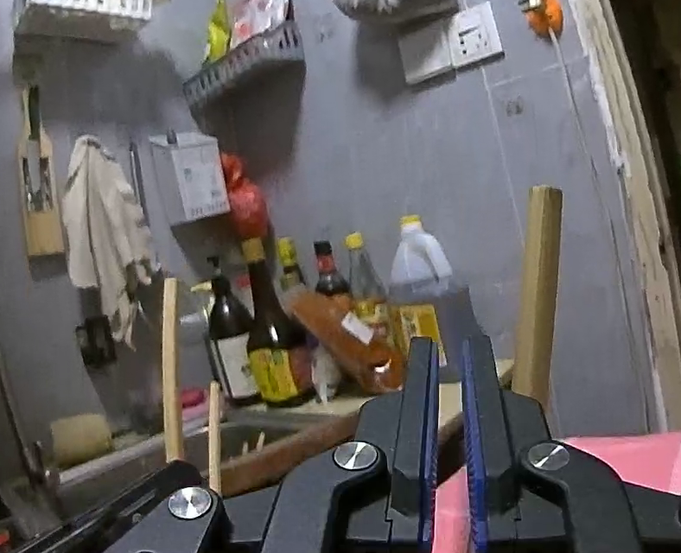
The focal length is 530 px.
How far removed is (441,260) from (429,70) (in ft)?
0.993

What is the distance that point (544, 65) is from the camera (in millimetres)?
678

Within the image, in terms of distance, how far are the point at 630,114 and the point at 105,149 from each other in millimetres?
868

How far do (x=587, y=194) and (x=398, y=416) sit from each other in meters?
0.687

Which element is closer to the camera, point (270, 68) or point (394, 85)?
point (394, 85)

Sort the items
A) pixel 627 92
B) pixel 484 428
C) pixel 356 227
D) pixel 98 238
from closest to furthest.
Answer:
pixel 484 428 → pixel 627 92 → pixel 98 238 → pixel 356 227

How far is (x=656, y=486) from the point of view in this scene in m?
0.304

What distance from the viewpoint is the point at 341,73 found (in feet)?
2.965

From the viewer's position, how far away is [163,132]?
980mm

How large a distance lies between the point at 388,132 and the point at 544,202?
0.787 m

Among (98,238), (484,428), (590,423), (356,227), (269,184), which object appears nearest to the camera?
(484,428)

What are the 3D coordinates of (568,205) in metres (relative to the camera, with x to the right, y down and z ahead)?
(0.320, -0.098, 0.698)

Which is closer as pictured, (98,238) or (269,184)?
(98,238)

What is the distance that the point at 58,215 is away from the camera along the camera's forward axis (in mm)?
795

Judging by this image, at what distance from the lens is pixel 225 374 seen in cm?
89.1

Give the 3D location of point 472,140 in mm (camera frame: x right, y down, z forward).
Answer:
(198, -206, 771)

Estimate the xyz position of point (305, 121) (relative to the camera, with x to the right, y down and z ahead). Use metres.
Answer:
(-0.071, -0.290, 0.977)

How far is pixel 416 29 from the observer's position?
2.571 feet

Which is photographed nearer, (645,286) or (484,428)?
(484,428)

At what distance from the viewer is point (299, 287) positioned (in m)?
0.938

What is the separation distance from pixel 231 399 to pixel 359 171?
0.458 m

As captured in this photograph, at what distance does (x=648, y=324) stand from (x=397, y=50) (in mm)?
590

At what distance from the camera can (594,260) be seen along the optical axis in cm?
68.9
